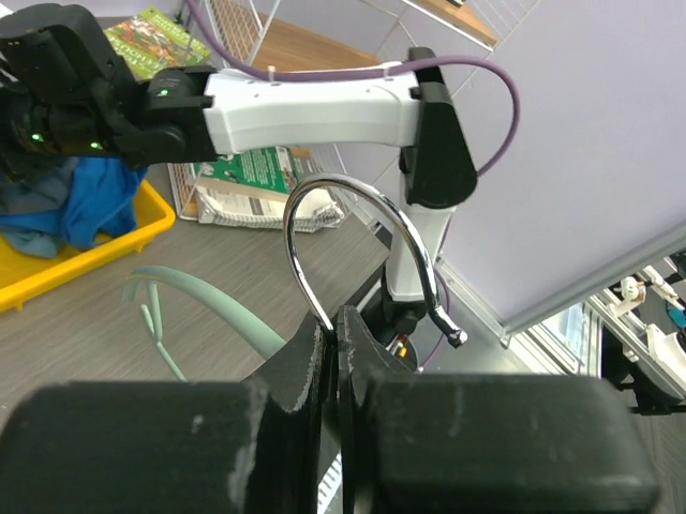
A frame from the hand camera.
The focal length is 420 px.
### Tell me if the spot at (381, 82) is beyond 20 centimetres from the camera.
Yes.

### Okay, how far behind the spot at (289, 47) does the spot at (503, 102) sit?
15.2 centimetres.

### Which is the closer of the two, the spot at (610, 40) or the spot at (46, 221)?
The spot at (46, 221).

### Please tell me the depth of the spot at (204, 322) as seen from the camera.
56.2 centimetres.

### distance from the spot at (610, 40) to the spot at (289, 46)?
47.7 centimetres.

